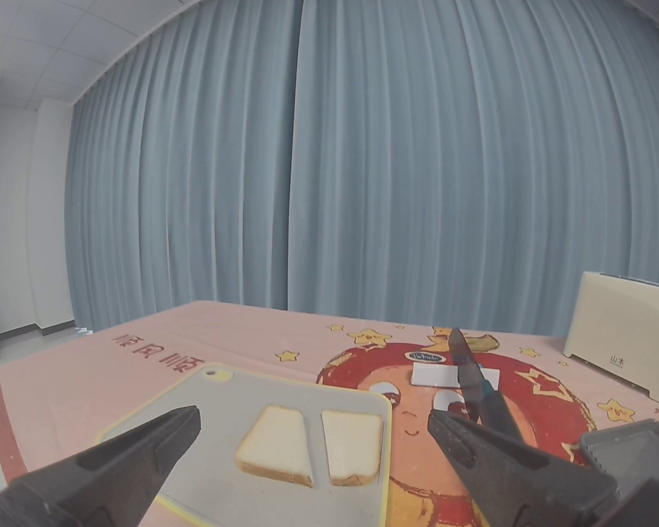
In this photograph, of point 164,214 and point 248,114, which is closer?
point 248,114

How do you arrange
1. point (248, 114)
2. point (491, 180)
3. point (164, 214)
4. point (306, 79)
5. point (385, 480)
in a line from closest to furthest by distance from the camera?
point (385, 480) < point (491, 180) < point (306, 79) < point (248, 114) < point (164, 214)

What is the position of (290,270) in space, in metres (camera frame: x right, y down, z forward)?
(-0.174, 0.031, 1.086)

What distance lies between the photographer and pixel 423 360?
13.71 inches

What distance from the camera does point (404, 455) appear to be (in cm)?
16.5

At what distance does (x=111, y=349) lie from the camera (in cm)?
31.1

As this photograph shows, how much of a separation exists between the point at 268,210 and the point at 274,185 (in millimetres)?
120

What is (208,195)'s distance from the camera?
1.266 meters

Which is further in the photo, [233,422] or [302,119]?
[302,119]

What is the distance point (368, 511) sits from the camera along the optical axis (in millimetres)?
111

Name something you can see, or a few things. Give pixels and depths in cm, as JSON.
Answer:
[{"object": "bread halves", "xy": [276, 443], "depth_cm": 16.3}, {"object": "cutting board", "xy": [240, 507], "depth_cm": 10.7}]

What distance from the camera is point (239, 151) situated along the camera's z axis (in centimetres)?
116.0

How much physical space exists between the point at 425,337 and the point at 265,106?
1.239 m

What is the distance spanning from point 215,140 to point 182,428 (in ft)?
4.744

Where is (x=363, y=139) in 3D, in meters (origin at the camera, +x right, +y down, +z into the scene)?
(0.151, -0.542, 1.019)

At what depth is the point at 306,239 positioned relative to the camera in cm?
108.6

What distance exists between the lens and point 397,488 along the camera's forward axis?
13.2 centimetres

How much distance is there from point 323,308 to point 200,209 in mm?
914
